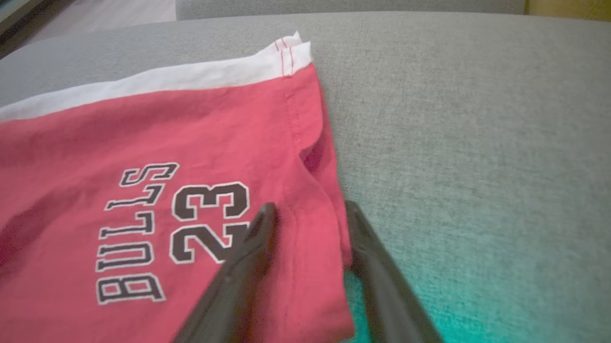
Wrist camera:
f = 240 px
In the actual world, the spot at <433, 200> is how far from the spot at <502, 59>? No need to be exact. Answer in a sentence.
In the real scene, the spot at <433, 200> and the spot at <502, 59> are separated by 11 centimeters, point to point.
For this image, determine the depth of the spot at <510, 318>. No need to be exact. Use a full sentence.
The distance between the camera and the spot at <510, 318> comes out to 7 centimeters.
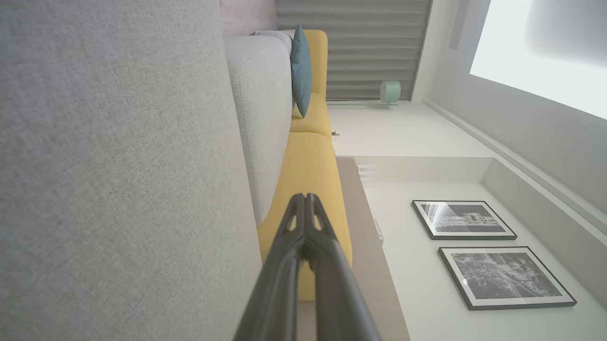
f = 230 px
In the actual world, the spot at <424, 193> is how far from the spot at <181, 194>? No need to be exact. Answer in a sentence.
In the real scene, the spot at <424, 193> and the spot at <181, 194> are separated by 224 centimeters, point to point.
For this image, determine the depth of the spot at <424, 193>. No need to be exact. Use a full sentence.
The distance between the camera and the spot at <424, 193> comes out to 209 centimeters.
